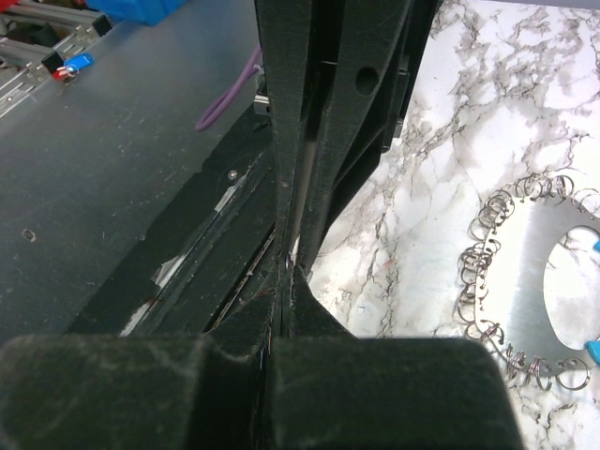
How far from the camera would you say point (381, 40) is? Point (381, 40) sits about 12.3 cm away.
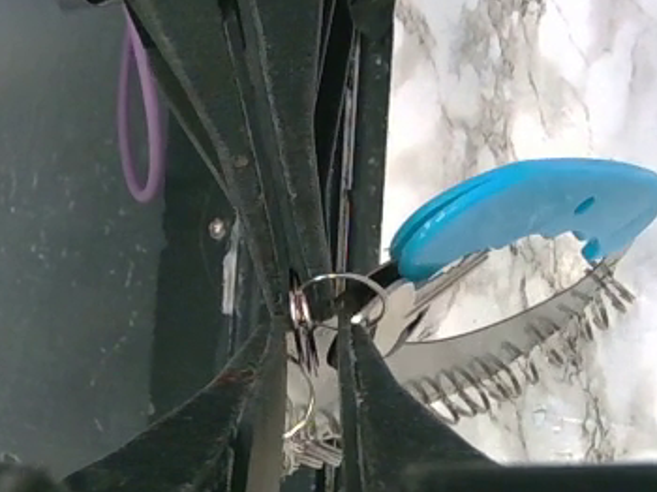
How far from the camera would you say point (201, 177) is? Point (201, 177) sits about 44.5 cm away.
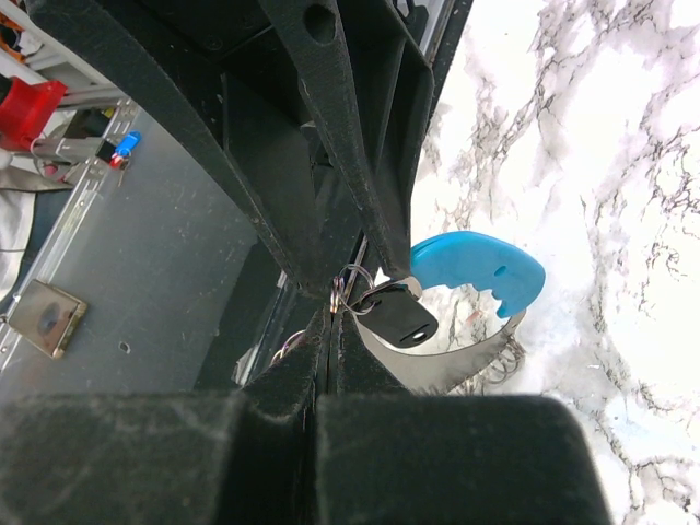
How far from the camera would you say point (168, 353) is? Point (168, 353) sits about 45.4 cm away.
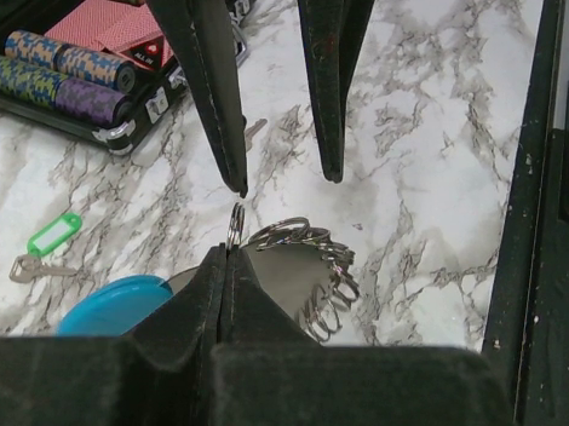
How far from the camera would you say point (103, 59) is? Point (103, 59) sits about 44.6 cm away.
